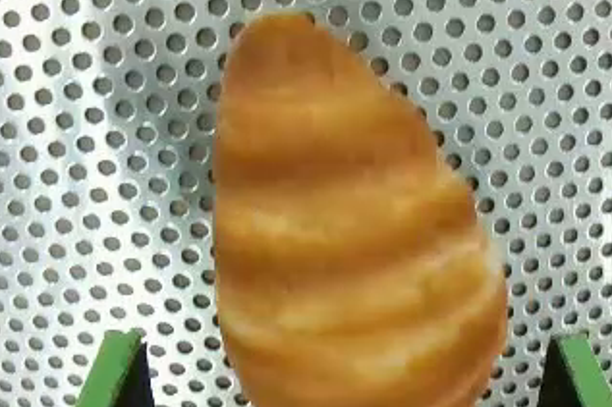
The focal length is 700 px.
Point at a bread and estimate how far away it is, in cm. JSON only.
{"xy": [358, 288], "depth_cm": 14.1}
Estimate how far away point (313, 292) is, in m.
0.141
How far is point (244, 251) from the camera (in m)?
0.146
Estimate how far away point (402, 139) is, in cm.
14.8
